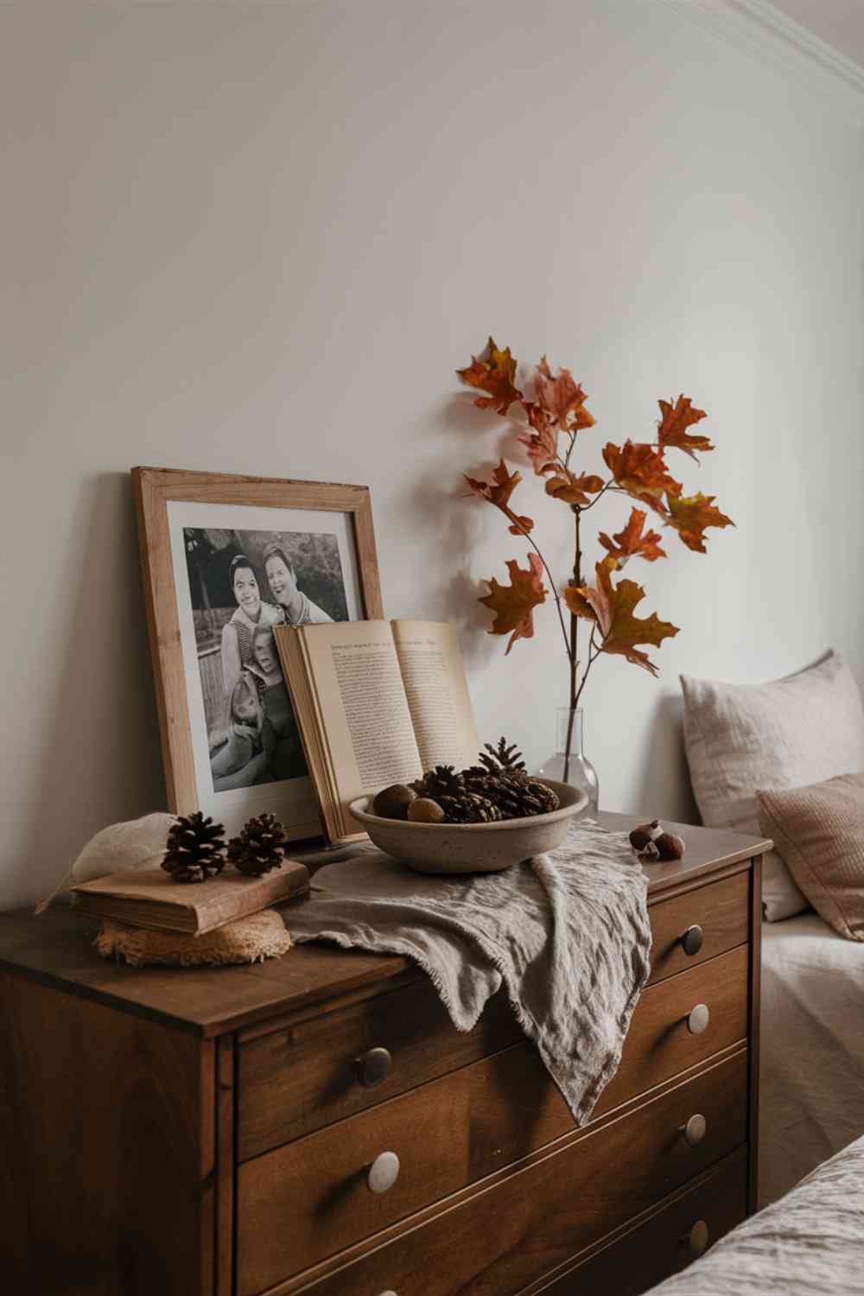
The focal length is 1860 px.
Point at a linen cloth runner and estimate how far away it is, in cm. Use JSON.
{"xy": [511, 943], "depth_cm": 170.9}
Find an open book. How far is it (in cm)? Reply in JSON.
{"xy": [375, 707], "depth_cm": 203.0}
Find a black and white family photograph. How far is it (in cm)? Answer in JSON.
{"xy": [248, 642], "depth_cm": 195.3}
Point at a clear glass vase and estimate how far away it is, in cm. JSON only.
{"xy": [574, 761], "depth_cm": 227.3}
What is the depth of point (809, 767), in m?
2.66
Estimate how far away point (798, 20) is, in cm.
271.0
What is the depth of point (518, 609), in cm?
226.1
